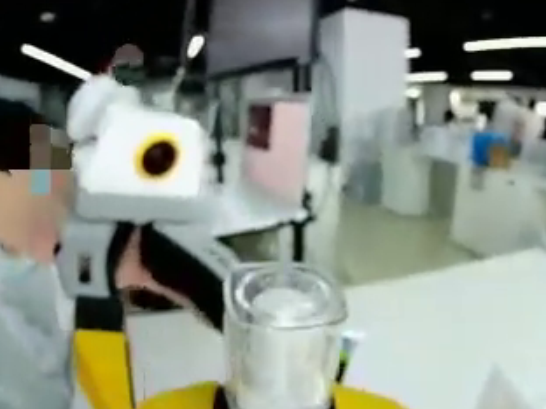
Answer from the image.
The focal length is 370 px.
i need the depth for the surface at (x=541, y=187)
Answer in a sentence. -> From the lens, the surface at (x=541, y=187) is about 81.0 in away.
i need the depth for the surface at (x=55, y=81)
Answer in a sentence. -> From the lens, the surface at (x=55, y=81) is about 170.0 in away.
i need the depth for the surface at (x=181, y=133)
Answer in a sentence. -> From the lens, the surface at (x=181, y=133) is about 7.7 in away.
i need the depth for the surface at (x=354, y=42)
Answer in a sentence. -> From the lens, the surface at (x=354, y=42) is about 172.9 in away.
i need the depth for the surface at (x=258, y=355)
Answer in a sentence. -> From the lens, the surface at (x=258, y=355) is about 3.3 in away.
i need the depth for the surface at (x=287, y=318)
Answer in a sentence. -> From the lens, the surface at (x=287, y=318) is about 3.2 in away.
